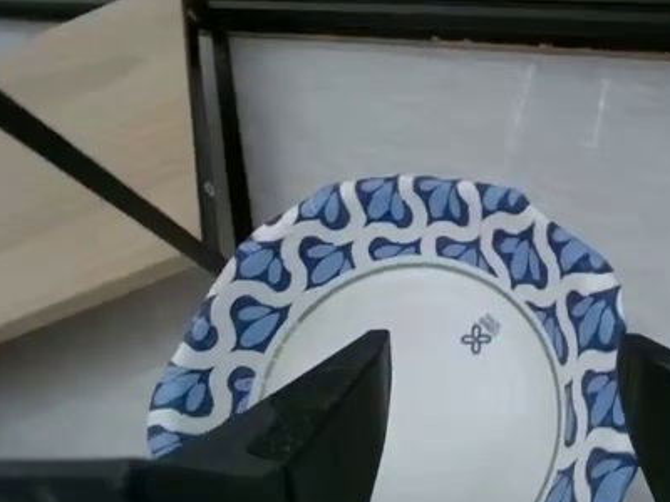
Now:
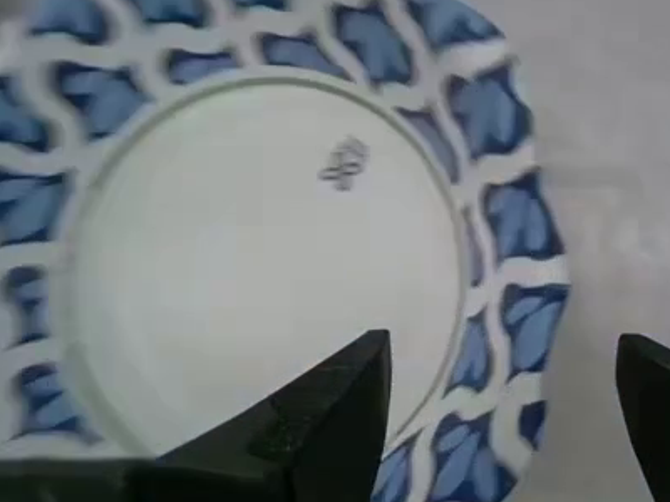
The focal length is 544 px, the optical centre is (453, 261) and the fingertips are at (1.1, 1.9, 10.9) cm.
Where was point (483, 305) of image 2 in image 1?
[572, 461]
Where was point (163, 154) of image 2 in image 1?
[351, 304]
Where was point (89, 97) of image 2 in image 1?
[318, 260]
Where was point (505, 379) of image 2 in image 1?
out of view
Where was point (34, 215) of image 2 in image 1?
[261, 332]
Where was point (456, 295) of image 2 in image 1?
[551, 452]
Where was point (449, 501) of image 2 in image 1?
out of view
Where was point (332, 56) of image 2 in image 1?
[486, 259]
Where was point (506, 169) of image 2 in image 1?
[604, 362]
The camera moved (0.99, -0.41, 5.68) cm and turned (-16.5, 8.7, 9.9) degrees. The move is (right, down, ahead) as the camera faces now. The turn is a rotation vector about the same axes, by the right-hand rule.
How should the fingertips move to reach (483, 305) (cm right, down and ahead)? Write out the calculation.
Match in image 1: (572, 461)
Lens distortion: small
With the camera's turn undone = (572, 461) rotated by (16.5, -8.7, -9.9) degrees = (500, 280)
Disparity in y = 280 - 305 = -25 px
Pixels from centre = 280 - 261 = 19 px
Depth = (focal length * move down - pixels from centre * move ahead) / disparity = (544 * (-0.41) - 19 * 5.68) / (-25) = (-223.04 - 107.92) / (-25) = -330.96 / (-25) = 13.2 cm
Right of the camera = (x - centre x) * depth / focal length = (483 - 453) * 13.2 / 544 = 0.7 cm
Down from the camera = (y - centre y) * depth / focal length = (305 - 261) * 13.2 / 544 = 1.1 cm
Offset = (right, down, depth) - fingertips = (0.7, 1.1, 13.2) - (1.1, 1.9, 10.9) = (-0.4, -0.8, 2.3) cm
If I closed now, would that point be between the fingertips? no
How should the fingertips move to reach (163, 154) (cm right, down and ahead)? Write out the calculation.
Match in image 1: (351, 304)
Lens distortion: small
With the camera's turn undone = (351, 304) rotated by (16.5, -8.7, -9.9) degrees = (256, 170)
Disparity in x = 256 - 163 = 93 px
Pixels from centre = 256 - 453 = -197 px
Depth = (focal length * move right - pixels from centre * move ahead) / disparity = (544 * 0.99 - (-197) * 5.68) / 93 = (538.56 - (-1118.96)) / 93 = 1657.52 / 93 = 17.8 cm
Right of the camera = (x - centre x) * depth / focal length = (163 - 453) * 17.8 / 544 = -9.5 cm
Down from the camera = (y - centre y) * depth / focal length = (154 - 261) * 17.8 / 544 = -3.5 cm
Offset = (right, down, depth) - fingertips = (-9.5, -3.5, 17.8) - (1.1, 1.9, 10.9) = (-10.6, -5.4, 6.9) cm
If I closed now, would that point be between the fingertips? no
